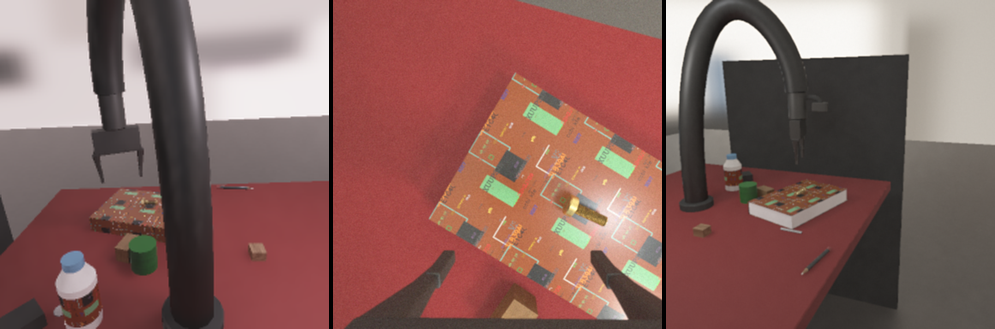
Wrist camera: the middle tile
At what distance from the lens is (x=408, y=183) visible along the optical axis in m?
0.26

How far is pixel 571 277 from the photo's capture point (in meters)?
0.22

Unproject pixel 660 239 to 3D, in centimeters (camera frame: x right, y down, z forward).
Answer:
(15.2, 7.0, 21.0)

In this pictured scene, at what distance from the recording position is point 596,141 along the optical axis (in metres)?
0.21

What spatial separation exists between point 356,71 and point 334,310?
0.856 ft

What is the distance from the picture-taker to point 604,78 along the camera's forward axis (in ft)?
0.79

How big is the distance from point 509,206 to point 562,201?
50 mm

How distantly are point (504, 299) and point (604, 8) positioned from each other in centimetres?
103.6

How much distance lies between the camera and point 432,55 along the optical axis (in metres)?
0.25

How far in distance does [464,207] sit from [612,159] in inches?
5.66

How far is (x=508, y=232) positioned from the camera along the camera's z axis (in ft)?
0.72

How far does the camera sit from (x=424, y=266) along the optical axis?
265 millimetres

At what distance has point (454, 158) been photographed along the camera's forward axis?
257 millimetres

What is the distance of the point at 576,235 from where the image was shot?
0.708ft

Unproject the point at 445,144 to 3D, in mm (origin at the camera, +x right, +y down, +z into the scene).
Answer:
(-55, -21, 258)

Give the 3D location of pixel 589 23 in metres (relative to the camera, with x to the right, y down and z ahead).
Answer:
(0.096, -0.147, 0.241)
